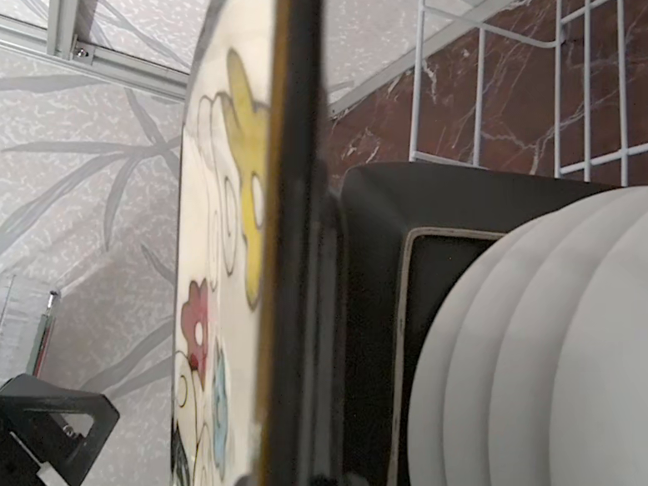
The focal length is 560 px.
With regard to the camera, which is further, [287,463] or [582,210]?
[582,210]

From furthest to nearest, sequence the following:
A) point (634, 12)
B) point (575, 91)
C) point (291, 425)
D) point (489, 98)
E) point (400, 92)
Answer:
1. point (400, 92)
2. point (489, 98)
3. point (575, 91)
4. point (634, 12)
5. point (291, 425)

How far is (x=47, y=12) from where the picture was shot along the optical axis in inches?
24.74

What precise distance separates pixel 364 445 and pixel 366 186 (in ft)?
0.361

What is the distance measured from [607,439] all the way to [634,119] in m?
0.274

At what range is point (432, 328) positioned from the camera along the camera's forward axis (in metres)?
0.253

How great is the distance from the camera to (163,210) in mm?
817

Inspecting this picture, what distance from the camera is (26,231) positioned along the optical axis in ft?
2.400

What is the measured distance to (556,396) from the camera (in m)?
0.189

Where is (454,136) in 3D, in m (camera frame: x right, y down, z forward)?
(0.128, -0.101, 0.560)

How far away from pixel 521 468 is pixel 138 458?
688 millimetres

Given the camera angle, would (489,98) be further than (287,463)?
Yes

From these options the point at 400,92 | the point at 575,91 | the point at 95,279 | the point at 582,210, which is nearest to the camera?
the point at 582,210

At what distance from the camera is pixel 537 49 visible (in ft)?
1.561

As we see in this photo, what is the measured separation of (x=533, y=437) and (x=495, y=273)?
62mm

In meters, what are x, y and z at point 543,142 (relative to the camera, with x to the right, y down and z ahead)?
(0.174, -0.077, 0.454)

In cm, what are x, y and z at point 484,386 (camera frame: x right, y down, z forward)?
(5.9, 4.9, 22.2)

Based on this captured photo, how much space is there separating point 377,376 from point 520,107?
31.4cm

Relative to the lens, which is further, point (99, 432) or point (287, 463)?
point (99, 432)

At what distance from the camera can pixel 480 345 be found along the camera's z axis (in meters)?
0.228

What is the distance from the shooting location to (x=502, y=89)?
0.504 m

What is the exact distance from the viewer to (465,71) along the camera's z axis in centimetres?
55.9

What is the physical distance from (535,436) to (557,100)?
31.3 centimetres
